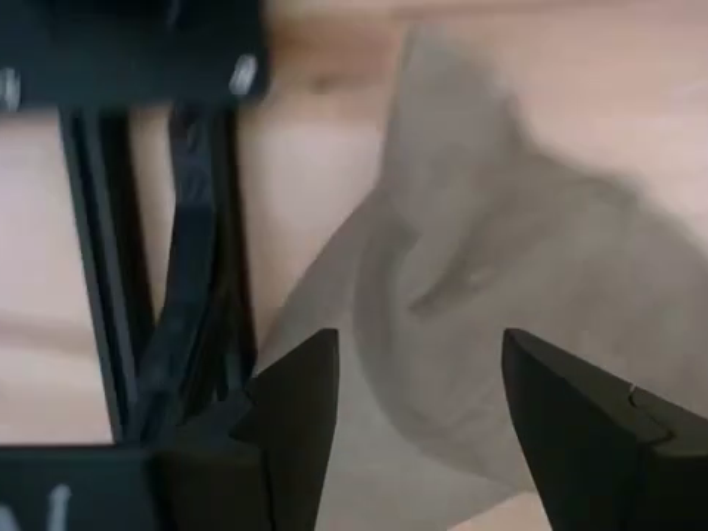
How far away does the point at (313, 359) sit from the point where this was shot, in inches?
I'd say 3in.
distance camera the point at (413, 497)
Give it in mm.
About 252mm.
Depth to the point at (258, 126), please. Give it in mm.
Roughly 219mm from the viewpoint.
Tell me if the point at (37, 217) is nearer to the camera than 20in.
Yes.
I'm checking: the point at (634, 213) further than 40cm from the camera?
No.
